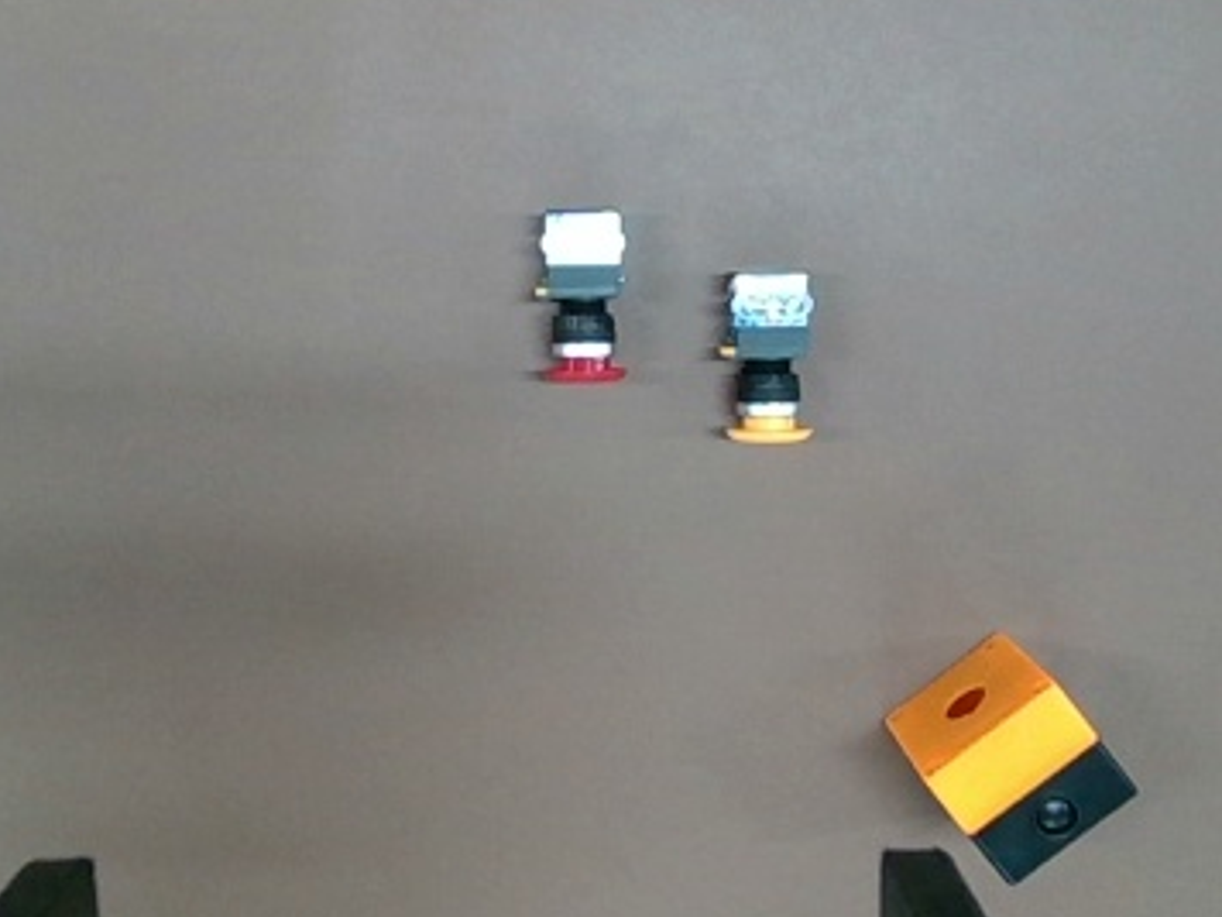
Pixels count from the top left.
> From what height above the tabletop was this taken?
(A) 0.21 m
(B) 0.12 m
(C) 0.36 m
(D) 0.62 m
(D) 0.62 m
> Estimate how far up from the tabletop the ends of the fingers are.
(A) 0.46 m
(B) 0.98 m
(A) 0.46 m
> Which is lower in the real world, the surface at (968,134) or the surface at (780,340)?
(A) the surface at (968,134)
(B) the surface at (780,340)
(A) the surface at (968,134)
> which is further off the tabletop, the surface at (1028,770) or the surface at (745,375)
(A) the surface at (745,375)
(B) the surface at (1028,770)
(B) the surface at (1028,770)
